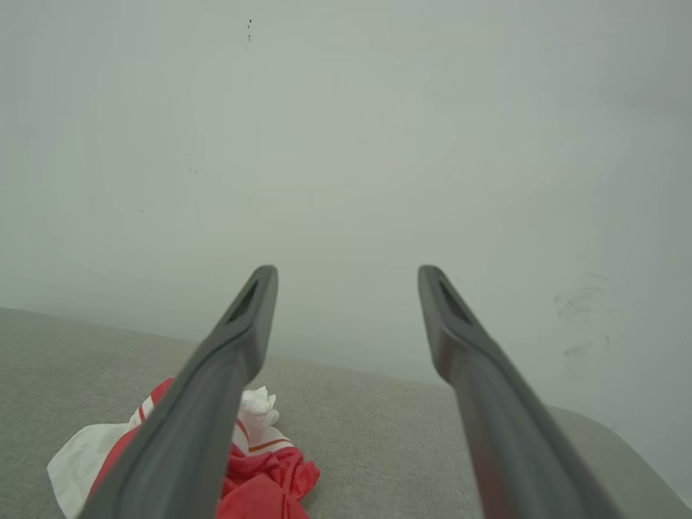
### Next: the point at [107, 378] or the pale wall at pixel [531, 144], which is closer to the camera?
The point at [107, 378].

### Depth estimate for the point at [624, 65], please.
53.6 cm.

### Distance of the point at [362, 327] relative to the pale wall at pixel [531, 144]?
43.6 cm.

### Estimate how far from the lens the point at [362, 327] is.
68.1 cm.

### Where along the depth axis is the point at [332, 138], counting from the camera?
61.6 cm.

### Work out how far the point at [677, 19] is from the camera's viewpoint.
51.1 cm.

